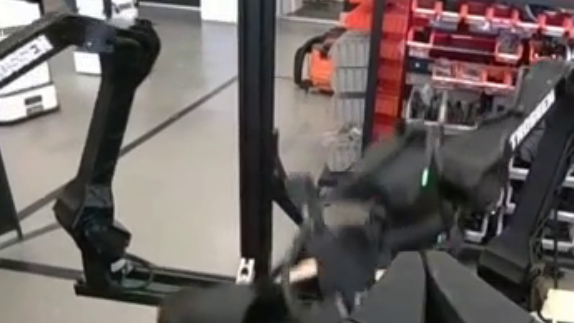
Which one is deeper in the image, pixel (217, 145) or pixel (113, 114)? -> pixel (217, 145)
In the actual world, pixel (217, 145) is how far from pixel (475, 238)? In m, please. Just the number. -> 2.79
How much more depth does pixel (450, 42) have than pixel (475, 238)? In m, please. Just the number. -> 1.41
